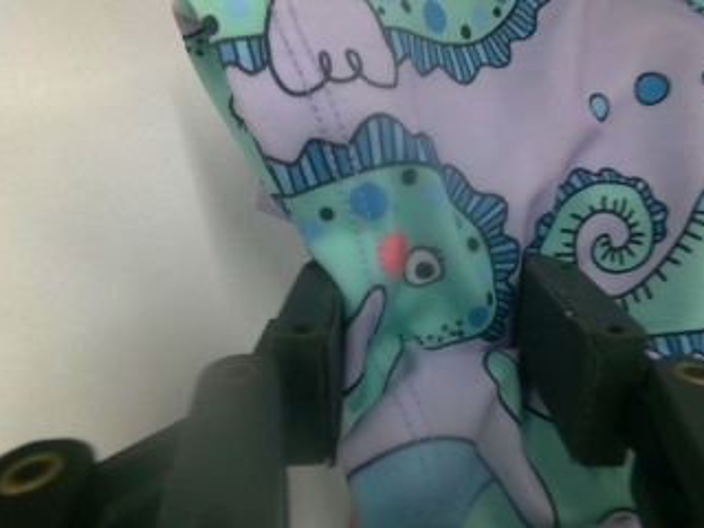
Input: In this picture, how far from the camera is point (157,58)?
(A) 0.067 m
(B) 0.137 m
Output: (B) 0.137 m
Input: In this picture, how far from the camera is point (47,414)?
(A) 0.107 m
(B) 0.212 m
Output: (A) 0.107 m
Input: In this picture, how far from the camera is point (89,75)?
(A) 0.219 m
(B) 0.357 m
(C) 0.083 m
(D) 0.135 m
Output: (D) 0.135 m
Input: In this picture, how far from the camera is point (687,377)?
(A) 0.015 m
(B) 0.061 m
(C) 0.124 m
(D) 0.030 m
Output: (B) 0.061 m
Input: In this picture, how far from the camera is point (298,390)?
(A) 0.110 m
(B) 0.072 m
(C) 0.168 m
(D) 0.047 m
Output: (B) 0.072 m
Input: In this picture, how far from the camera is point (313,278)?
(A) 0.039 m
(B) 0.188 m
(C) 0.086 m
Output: (C) 0.086 m
